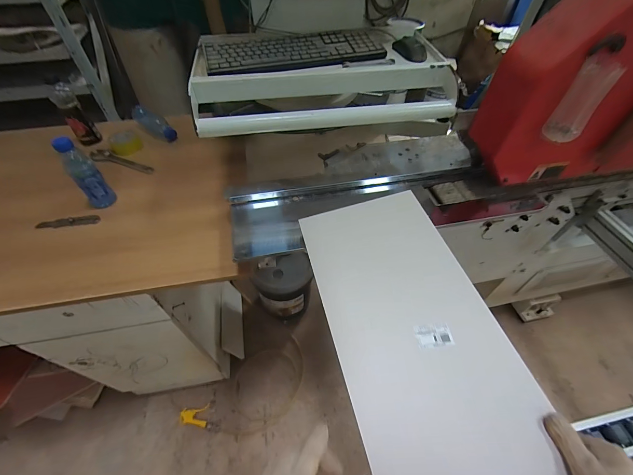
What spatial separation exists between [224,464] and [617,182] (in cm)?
174.3

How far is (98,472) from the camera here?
1.236 meters

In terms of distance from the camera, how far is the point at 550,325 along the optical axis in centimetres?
155.0

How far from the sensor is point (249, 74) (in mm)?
658

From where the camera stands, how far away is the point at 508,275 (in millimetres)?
1216

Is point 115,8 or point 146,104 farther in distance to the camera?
point 146,104

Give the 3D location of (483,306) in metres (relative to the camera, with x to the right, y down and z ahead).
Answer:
(0.292, 0.120, 0.513)

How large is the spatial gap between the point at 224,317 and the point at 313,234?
999mm

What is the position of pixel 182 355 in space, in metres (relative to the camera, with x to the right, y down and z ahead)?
(-0.479, 0.423, 1.054)

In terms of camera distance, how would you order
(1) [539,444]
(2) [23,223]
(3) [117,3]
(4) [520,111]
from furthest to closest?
(3) [117,3] > (2) [23,223] > (4) [520,111] > (1) [539,444]

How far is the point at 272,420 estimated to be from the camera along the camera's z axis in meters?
1.317

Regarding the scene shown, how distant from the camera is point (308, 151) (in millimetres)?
2315

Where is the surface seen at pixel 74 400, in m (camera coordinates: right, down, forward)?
(-1.126, 0.761, 1.371)

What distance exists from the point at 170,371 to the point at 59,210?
122.9cm

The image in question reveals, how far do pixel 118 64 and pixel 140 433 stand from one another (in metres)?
2.268

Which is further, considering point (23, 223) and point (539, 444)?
point (23, 223)

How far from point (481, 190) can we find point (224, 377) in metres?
1.292

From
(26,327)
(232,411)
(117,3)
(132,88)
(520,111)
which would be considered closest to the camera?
(520,111)

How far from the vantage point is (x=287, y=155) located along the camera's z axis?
237.4cm

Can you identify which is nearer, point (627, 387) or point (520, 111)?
point (520, 111)

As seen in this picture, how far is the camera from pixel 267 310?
160.8cm

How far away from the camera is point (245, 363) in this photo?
1.462m

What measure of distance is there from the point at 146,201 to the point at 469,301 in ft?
2.920
